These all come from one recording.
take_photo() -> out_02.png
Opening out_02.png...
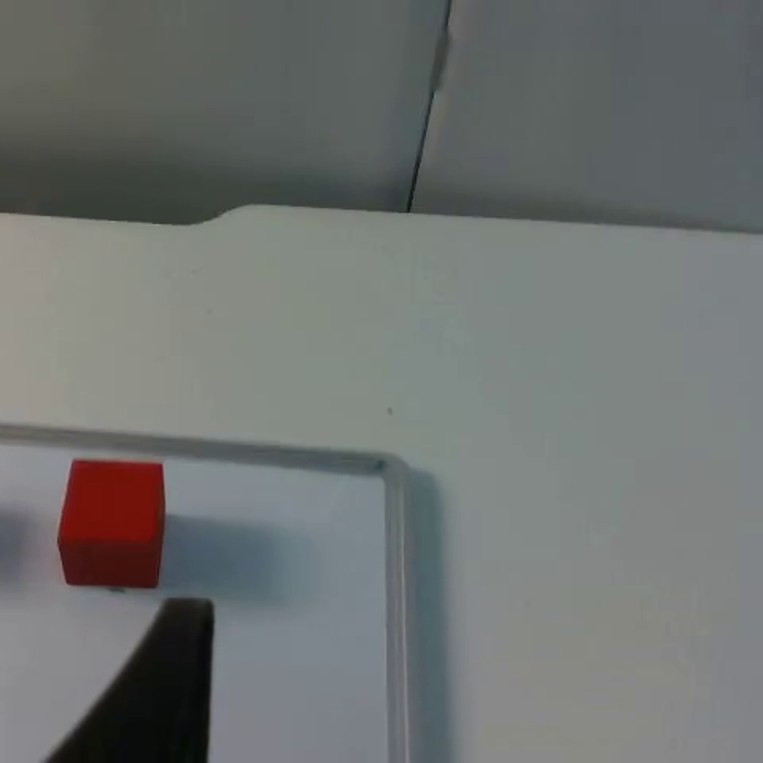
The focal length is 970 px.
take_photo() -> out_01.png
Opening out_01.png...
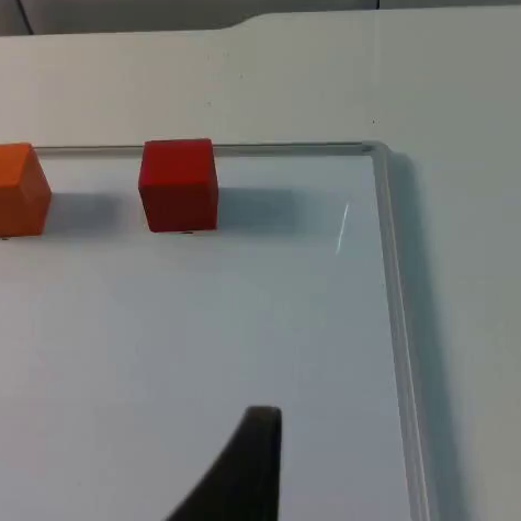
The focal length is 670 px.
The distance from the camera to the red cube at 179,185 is 18.7 inches.
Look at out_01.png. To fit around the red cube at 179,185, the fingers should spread 2.2 inches.
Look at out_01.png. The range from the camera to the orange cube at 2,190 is 18.7 inches.
